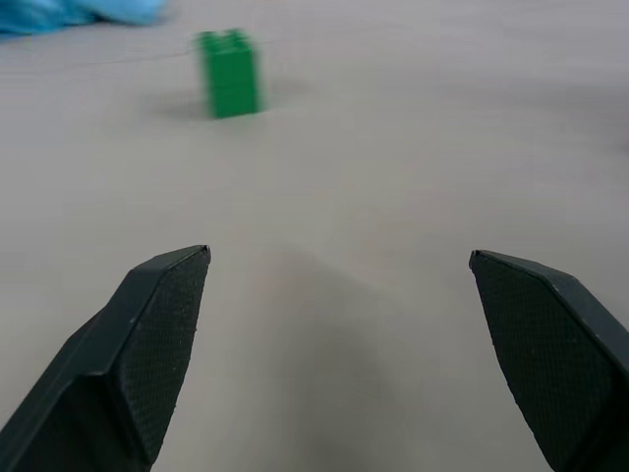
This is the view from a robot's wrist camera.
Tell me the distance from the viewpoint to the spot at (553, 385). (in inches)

I'd estimate 2.7 inches.

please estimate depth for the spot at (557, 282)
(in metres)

0.073 metres from the camera.

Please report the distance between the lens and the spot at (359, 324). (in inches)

4.7 inches.

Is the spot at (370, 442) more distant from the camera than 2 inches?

yes

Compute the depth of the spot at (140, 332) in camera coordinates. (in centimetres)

I'd estimate 6.3 centimetres.

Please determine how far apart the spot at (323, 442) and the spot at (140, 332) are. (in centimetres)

Approximately 5.0 centimetres.

